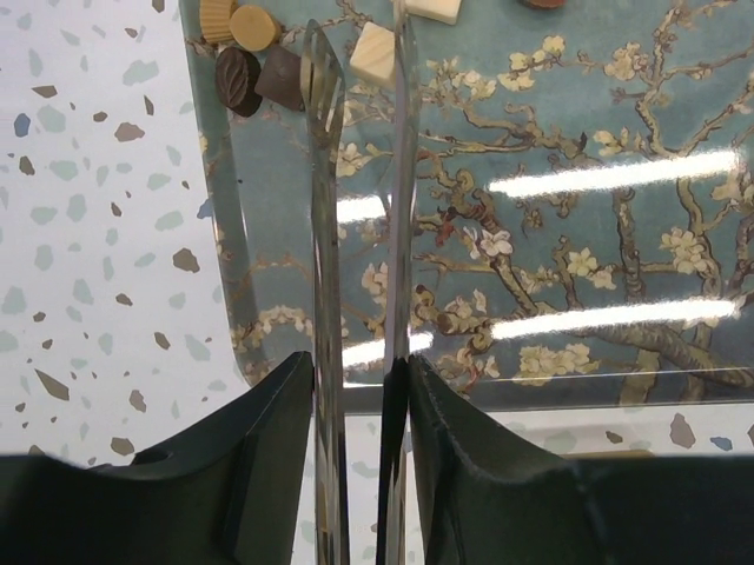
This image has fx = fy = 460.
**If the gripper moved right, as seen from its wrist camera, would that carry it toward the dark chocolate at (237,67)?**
no

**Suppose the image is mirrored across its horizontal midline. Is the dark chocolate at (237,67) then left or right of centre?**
left

